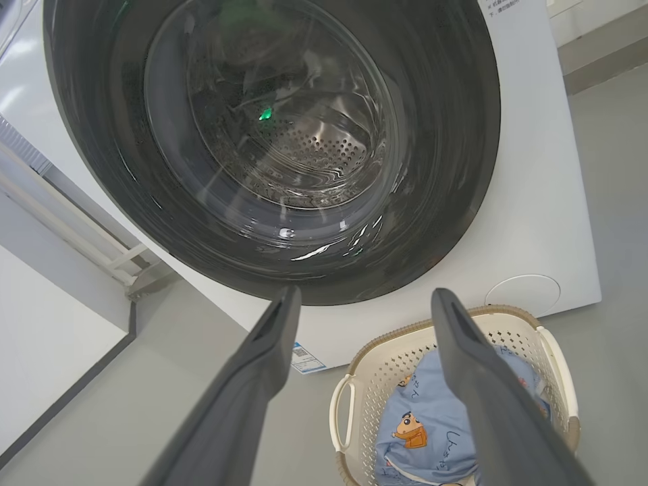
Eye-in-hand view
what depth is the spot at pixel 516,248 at 406 mm.
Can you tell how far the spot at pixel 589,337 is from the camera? 439 mm.
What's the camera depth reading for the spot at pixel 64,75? 334 mm.
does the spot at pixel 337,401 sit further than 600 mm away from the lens No.
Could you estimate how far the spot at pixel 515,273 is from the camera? 431 mm.
